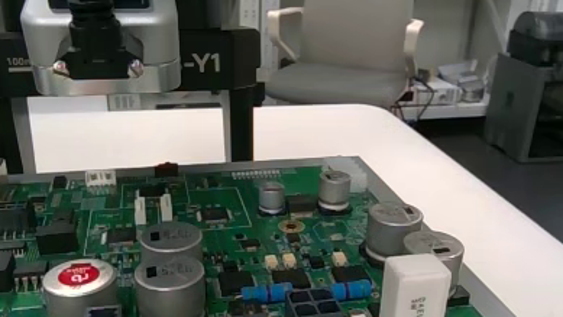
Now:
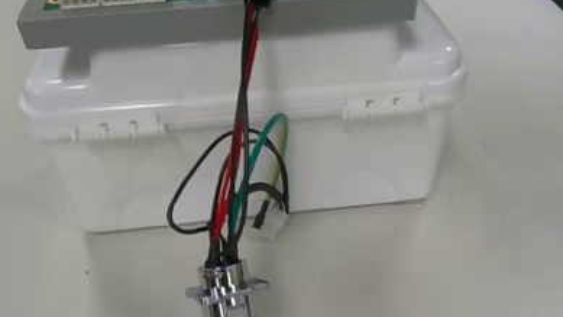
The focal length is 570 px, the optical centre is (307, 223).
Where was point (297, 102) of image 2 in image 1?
out of view
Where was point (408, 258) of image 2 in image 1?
out of view
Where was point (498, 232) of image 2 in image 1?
out of view
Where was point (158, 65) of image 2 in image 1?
out of view
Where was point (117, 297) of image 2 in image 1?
out of view
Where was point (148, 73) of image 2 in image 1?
out of view
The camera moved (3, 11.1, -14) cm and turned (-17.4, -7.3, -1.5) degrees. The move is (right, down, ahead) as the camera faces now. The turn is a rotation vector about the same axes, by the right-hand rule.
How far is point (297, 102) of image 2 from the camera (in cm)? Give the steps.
In image 1: out of view, so can't triangulate
Depth ≈ 31.2 cm
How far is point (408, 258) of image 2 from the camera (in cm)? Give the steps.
In image 1: out of view, so can't triangulate
Depth ≈ 35.3 cm
